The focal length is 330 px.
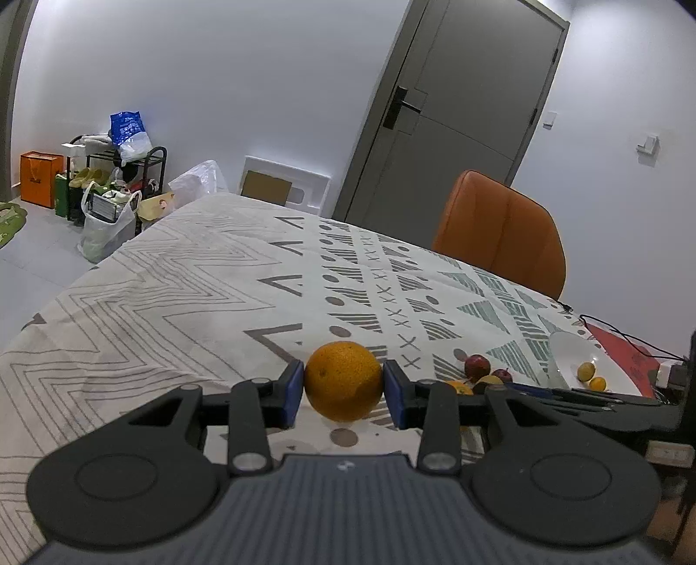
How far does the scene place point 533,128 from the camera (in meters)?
1.438

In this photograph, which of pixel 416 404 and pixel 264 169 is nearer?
pixel 416 404

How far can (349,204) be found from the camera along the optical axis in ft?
5.541

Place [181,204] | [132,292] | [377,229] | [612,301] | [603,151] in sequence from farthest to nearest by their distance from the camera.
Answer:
[377,229]
[181,204]
[603,151]
[612,301]
[132,292]

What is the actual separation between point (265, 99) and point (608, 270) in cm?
170.3

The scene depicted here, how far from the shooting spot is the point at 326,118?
57.48 inches

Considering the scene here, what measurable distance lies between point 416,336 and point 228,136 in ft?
5.267

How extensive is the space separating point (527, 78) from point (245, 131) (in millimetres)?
1580

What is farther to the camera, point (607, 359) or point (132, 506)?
point (607, 359)

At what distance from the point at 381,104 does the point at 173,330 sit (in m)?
1.577

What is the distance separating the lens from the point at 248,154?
1.533 m

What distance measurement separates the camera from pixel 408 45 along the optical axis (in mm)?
1253

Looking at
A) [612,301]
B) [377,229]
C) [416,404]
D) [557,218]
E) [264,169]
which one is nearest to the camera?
[416,404]

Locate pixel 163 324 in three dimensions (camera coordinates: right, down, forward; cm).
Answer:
(-13.2, 2.5, 20.7)

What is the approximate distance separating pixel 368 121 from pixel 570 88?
113.6cm

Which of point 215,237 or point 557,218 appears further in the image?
point 557,218

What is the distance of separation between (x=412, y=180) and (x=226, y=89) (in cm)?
109.6

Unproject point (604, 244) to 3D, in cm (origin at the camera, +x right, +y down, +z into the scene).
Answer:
(98.5, -17.5, 92.7)

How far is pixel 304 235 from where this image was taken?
1.377 ft

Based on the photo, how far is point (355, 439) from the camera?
0.191m

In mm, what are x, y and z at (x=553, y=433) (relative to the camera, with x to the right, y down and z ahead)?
(50, 34, 61)

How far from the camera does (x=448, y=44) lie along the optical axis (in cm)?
123.8

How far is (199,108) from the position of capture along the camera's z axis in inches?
54.30
